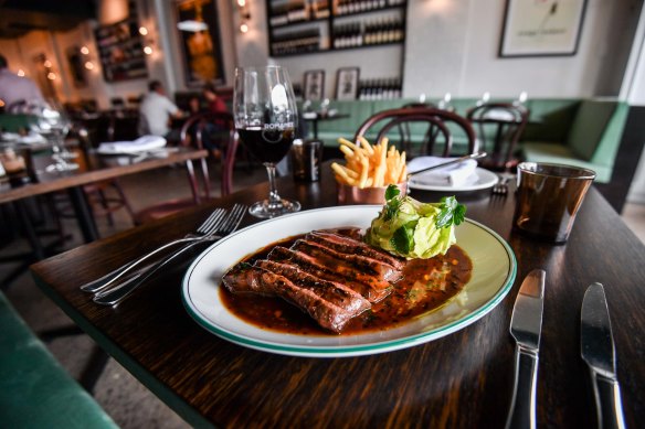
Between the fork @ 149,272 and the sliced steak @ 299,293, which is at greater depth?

The fork is more distant.

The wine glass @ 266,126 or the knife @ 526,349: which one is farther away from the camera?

That would be the wine glass.

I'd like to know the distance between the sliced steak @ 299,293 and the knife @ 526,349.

Straight line: 0.167 m.

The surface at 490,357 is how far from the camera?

Estimated at 0.272 m.

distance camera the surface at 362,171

Roughly 0.521 m from the viewpoint.

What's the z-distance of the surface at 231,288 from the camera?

The depth is 0.329 m.

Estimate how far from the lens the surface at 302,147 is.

Estimated at 0.709 m.

